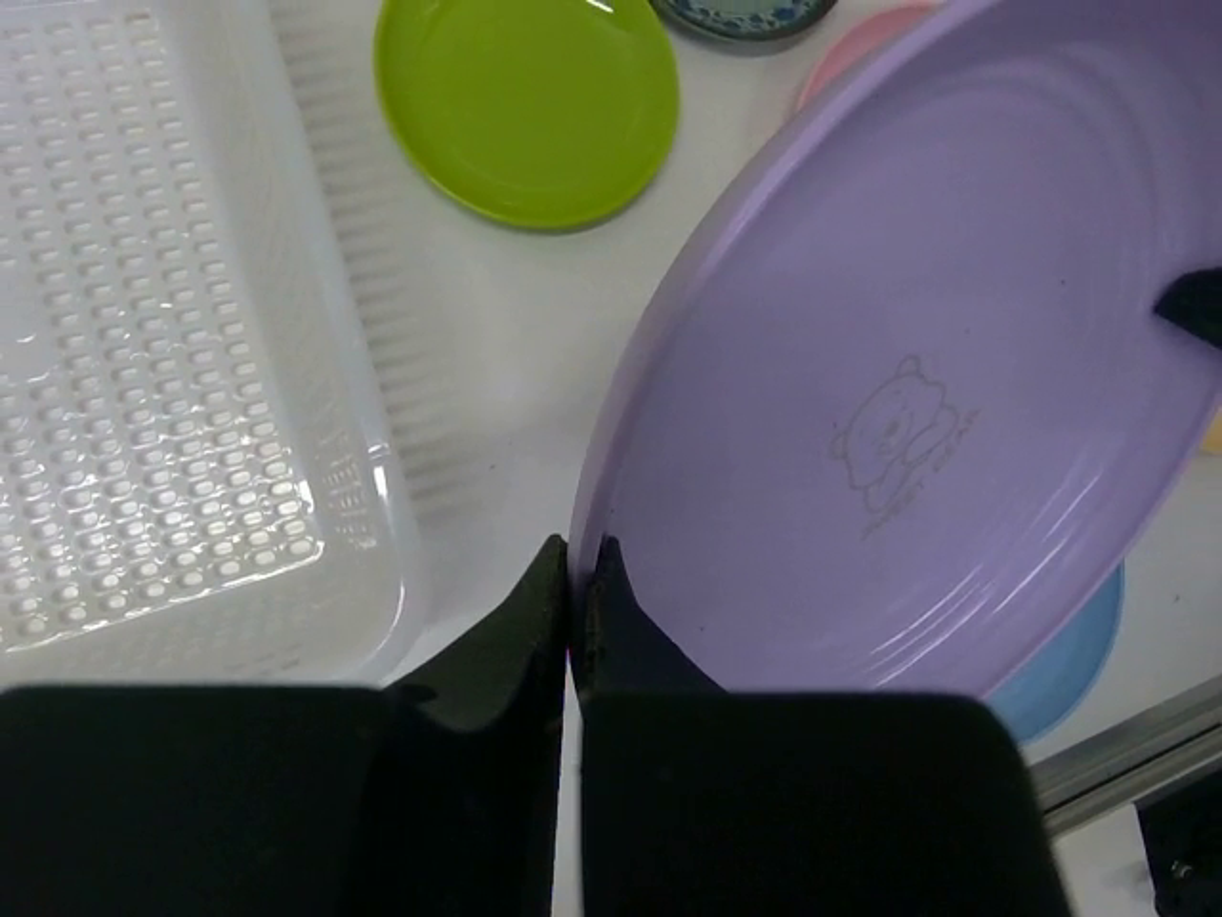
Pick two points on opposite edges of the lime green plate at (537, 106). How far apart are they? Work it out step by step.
Real size ≈ 14.5 cm
Edges: (386, 114), (676, 114)
Apparent size = 676 − 386 = 290 px
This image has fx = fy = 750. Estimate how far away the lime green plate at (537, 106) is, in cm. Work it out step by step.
Distance from the camera = focal length × real size / apparent size = 750 × 14.5 / 290 = 37.5 cm
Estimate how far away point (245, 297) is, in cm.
33.9
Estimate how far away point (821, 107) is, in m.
0.110
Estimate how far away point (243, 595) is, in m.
0.332
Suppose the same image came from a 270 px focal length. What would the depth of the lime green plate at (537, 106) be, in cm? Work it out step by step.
Distance from the camera = focal length × real size / apparent size = 270 × 14.5 / 290 = 13.5 cm
